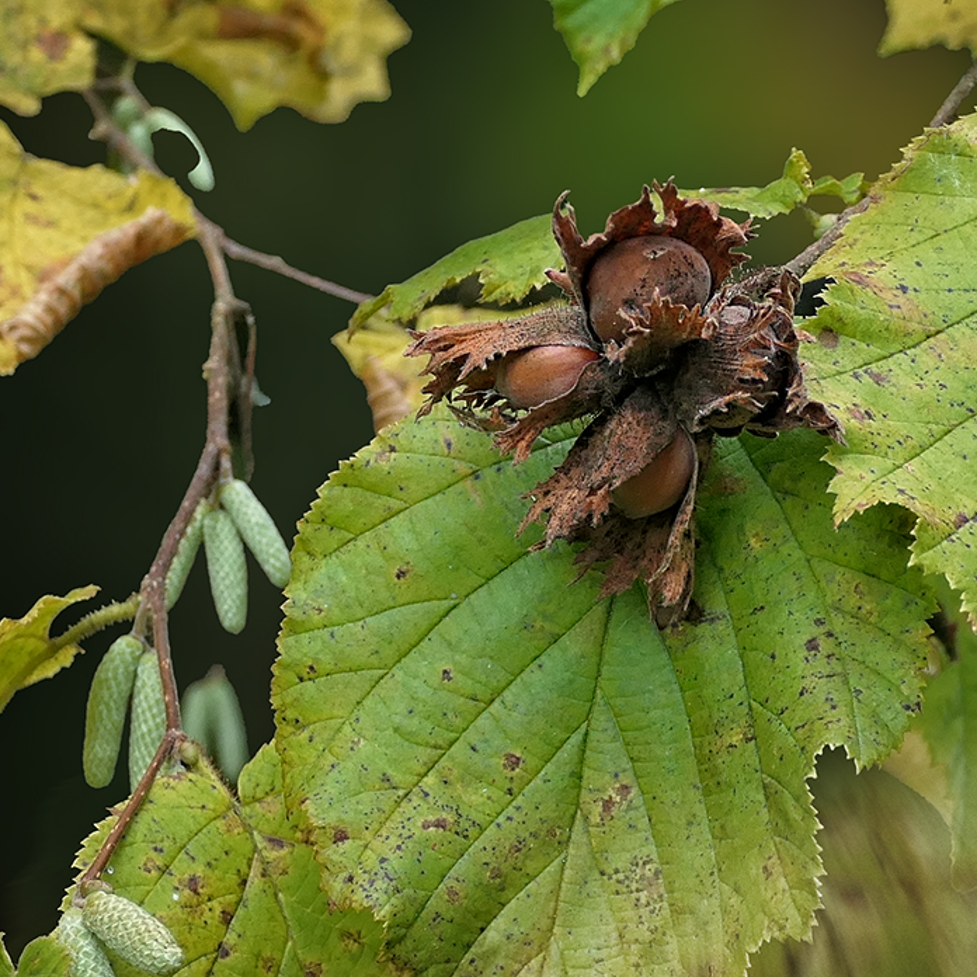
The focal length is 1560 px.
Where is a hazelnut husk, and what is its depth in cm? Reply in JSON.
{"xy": [635, 385], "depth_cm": 17.7}
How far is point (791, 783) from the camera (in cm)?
18.8
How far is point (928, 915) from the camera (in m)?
0.226
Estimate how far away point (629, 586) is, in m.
0.195
